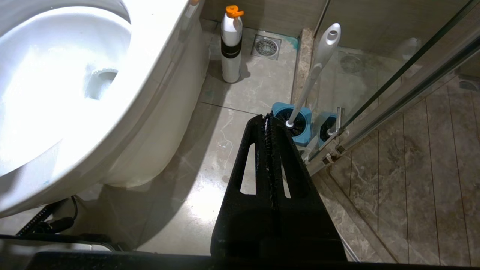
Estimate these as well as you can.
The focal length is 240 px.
Applying a synthetic depth-of-field filter focused right near the lens, which would lose less detail, the floor drain or the orange cap at (234,13)?
Answer: the orange cap
Suppose a sound pulse were emitted from the camera. Which would it hit sooner, the floor drain or the orange cap at (234,13)?
Answer: the orange cap
